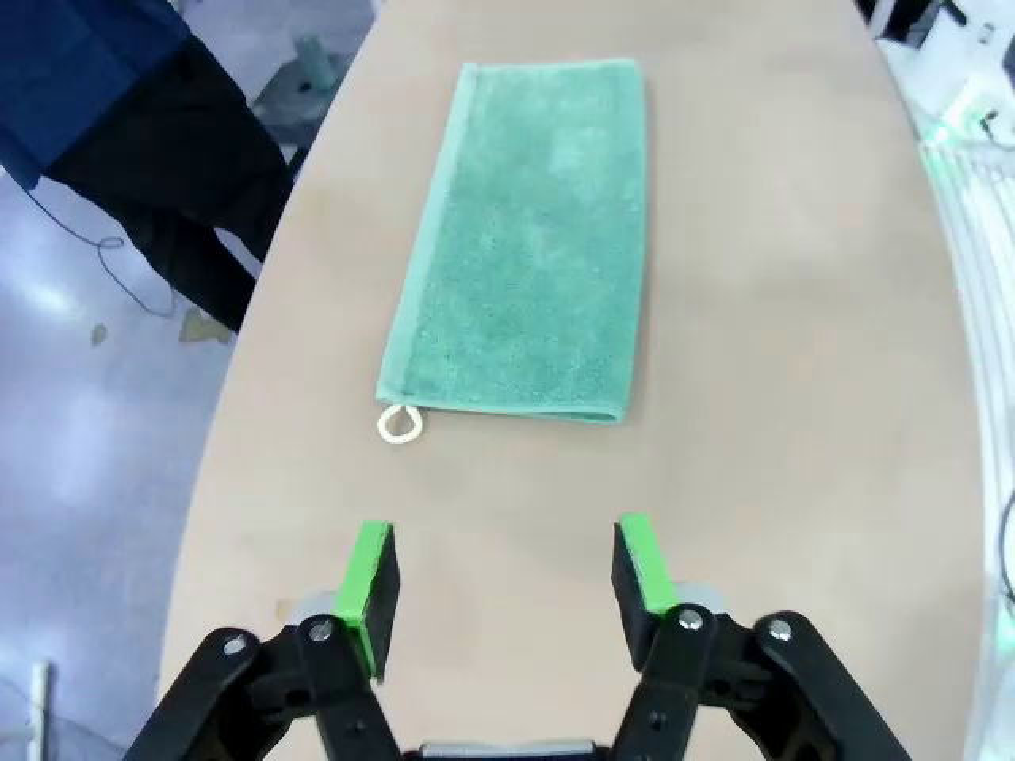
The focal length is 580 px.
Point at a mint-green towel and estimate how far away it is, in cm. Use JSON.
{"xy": [516, 321], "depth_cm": 40.6}
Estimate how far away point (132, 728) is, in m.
1.14
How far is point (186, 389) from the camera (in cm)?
146.5
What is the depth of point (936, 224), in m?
0.40
